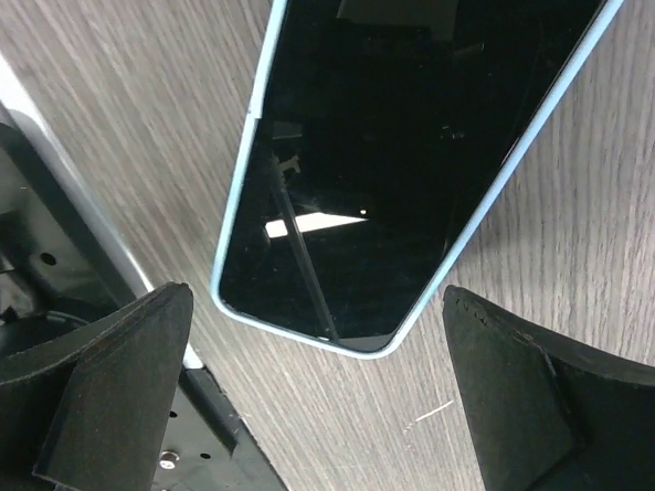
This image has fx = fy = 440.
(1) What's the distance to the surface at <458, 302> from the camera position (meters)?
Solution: Approximately 0.135 m.
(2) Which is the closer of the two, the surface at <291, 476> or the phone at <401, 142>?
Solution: The phone at <401, 142>.
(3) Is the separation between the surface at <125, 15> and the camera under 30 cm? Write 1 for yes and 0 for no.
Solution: 1
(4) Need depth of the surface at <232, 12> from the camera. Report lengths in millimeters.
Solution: Approximately 116 mm.
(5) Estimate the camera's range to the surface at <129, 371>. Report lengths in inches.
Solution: Approximately 4.0 in.
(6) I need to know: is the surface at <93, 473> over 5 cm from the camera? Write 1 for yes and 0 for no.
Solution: 1
